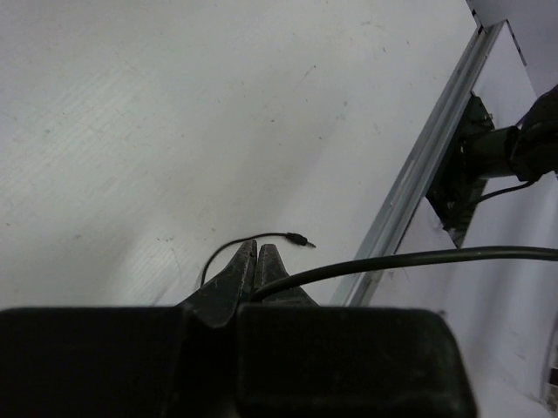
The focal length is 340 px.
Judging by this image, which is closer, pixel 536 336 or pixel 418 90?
pixel 418 90

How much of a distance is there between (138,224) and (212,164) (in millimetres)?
70

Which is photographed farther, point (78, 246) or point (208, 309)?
point (78, 246)

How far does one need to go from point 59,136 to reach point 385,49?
345 millimetres

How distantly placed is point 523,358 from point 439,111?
0.442 m

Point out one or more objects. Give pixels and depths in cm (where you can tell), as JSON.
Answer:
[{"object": "cable", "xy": [392, 259]}, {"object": "plug", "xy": [301, 237], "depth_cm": 29.8}]

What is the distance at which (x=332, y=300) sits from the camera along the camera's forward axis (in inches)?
12.65

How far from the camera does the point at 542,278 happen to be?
2.062ft

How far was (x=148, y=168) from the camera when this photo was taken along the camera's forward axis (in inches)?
9.10

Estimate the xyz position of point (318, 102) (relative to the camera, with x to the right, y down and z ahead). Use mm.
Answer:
(44, -104, 323)

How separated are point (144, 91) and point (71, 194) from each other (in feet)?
0.275

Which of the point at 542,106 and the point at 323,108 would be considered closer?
the point at 323,108

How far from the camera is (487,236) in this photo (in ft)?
1.683

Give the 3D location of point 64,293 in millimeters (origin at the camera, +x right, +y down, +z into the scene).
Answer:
(-122, 48, 200)

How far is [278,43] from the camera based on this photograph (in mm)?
300

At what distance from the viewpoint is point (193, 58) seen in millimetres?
253

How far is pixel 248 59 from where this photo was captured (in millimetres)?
281

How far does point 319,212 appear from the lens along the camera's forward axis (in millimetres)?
317
